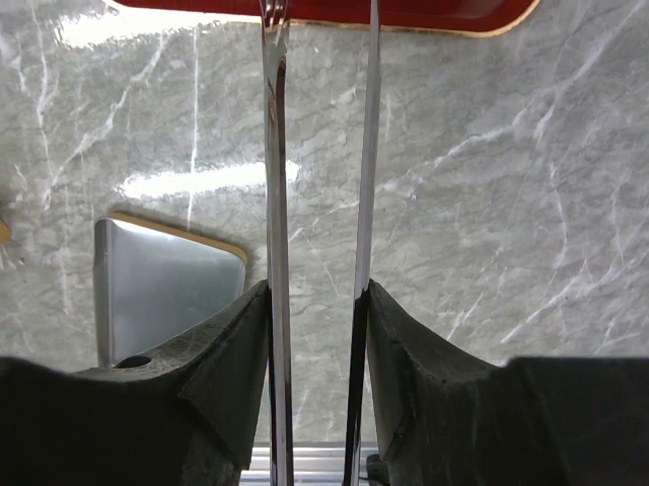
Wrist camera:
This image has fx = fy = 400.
Give the 3D distance separating the spot at x=164, y=126 and the spot at x=465, y=241.
A) 225 mm B) 420 mm C) 783 mm
A
Give the 3D distance separating the spot at x=263, y=146 and the spot at x=417, y=57.
A) 436 mm B) 220 mm C) 111 mm
C
Give the 3D distance separating the spot at x=246, y=109 and the spot at x=226, y=407.
A) 209 mm B) 116 mm
A
